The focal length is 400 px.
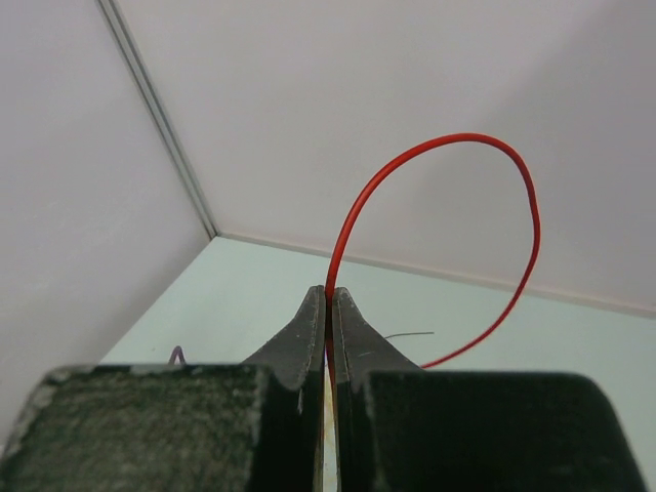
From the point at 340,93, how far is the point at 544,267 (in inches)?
20.55

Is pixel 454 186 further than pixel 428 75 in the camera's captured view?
Yes

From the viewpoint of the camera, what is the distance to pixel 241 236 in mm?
1151

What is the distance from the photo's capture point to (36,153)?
0.75 meters

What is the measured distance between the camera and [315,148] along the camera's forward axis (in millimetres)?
840

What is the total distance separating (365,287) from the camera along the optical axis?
3.035ft

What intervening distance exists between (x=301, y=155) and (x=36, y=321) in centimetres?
64.4

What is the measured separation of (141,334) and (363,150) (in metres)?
0.66

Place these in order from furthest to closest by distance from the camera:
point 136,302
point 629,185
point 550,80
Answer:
1. point 136,302
2. point 629,185
3. point 550,80

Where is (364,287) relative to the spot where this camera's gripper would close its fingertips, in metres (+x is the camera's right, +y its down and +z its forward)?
(0.074, 0.072, 0.776)

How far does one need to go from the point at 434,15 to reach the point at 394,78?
0.372ft

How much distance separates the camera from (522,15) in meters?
0.54

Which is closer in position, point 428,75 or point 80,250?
point 428,75

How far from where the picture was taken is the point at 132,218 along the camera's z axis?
37.94 inches

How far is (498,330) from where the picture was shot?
782 millimetres

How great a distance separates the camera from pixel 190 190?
1.09 meters

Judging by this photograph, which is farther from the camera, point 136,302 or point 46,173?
point 136,302

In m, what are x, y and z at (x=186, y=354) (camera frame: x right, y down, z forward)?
(-0.319, 0.229, 0.868)

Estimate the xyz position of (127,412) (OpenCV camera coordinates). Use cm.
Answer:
(-1.7, 1.3, 3.2)

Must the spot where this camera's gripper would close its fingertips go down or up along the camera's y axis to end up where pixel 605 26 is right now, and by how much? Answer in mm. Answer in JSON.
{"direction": "up", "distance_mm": 305}

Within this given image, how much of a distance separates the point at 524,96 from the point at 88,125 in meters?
0.83

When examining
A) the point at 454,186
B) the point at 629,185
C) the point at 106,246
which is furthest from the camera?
the point at 106,246

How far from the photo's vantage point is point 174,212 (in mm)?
1076

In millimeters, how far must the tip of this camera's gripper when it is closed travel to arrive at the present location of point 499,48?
583

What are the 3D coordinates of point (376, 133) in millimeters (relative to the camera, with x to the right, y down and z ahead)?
(83, -217, 757)

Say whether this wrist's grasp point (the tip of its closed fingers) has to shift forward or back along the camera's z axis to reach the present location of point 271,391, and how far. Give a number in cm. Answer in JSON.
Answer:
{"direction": "back", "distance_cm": 11.0}

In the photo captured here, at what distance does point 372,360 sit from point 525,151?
684 millimetres
